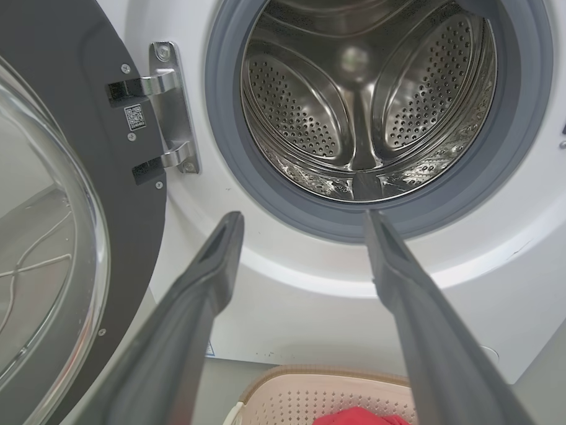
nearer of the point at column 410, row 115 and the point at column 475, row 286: The point at column 475, row 286.
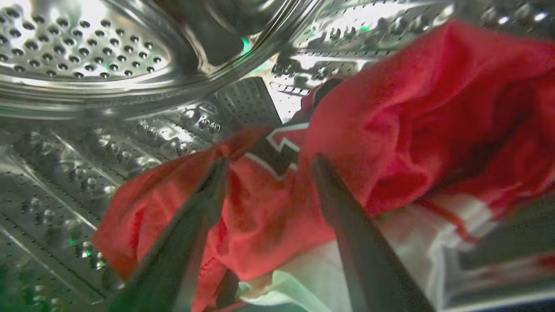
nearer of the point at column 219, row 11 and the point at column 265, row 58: The point at column 219, row 11.
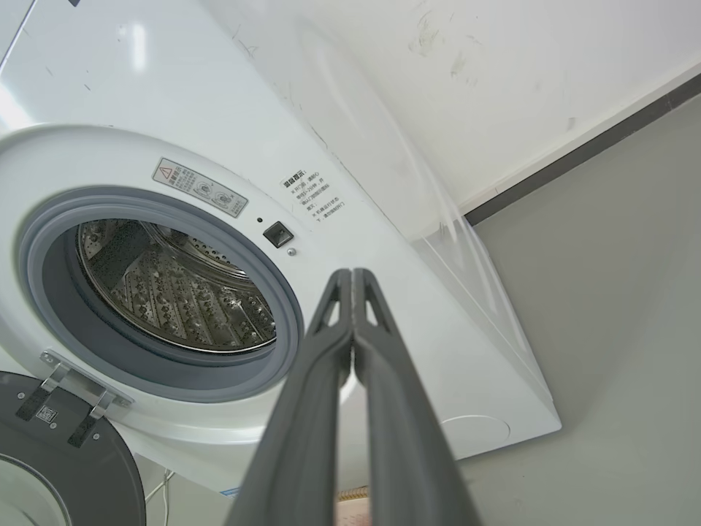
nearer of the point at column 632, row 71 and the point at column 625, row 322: The point at column 625, row 322.
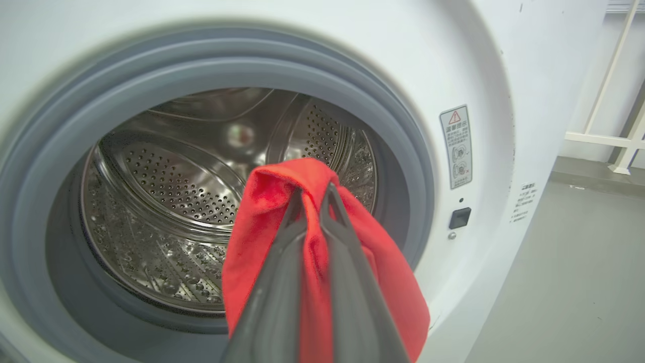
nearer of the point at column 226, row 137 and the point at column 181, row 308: The point at column 181, row 308.
